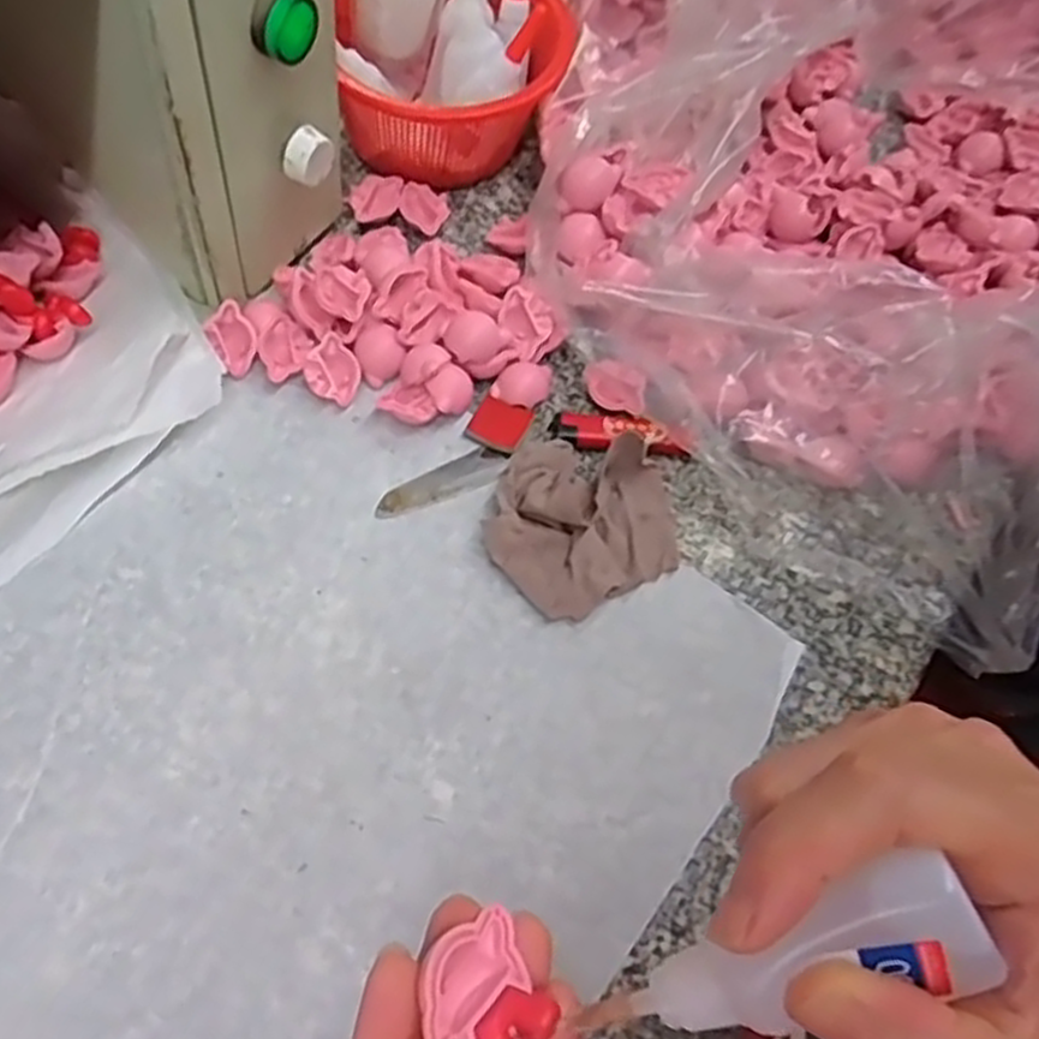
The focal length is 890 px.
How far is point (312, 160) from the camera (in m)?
0.431
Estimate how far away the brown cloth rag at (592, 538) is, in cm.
44.1
